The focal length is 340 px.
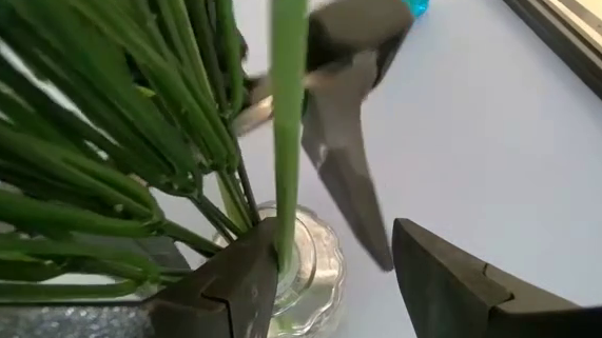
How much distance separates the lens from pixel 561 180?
0.263 meters

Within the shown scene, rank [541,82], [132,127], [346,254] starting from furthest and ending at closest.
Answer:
[541,82] → [346,254] → [132,127]

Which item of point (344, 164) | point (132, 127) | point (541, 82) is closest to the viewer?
point (132, 127)

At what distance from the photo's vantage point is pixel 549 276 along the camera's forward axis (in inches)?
8.90

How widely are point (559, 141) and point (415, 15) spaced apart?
19.7cm

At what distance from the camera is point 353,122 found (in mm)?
159

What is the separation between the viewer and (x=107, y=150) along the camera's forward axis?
8.1 centimetres

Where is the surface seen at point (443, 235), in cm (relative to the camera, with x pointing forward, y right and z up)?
(24.7, 10.5, -4.9)

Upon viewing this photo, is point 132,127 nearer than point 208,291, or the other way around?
point 208,291

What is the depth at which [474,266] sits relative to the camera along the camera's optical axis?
71mm

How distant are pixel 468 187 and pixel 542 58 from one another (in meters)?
0.177

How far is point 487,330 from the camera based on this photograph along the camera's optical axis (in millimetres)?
58

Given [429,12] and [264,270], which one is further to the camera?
[429,12]

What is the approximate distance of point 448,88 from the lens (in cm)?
32.1

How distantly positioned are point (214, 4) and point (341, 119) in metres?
0.081

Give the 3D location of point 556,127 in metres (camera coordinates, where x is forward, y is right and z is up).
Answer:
(0.289, 0.221, 0.036)

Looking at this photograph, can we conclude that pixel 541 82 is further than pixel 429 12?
No

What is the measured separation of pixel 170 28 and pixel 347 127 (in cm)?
9.4

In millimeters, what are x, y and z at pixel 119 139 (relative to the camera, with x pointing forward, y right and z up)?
(81, -43, 7)

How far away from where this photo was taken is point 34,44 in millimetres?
65

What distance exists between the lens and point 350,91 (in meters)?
0.157

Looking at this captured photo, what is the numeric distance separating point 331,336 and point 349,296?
0.028 metres
